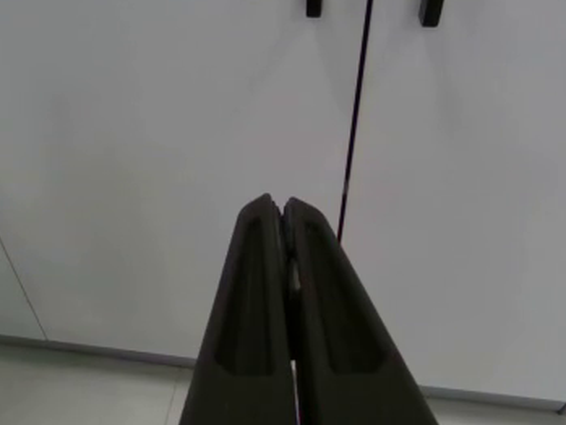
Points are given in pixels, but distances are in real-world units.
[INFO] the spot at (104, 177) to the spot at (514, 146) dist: 0.353 metres
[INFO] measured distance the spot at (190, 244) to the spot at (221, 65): 0.201 metres
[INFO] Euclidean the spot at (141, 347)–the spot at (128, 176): 0.288 metres
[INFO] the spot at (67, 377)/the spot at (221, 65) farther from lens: the spot at (67, 377)
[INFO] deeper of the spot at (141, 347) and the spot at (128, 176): the spot at (141, 347)
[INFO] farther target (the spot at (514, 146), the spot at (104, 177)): the spot at (104, 177)
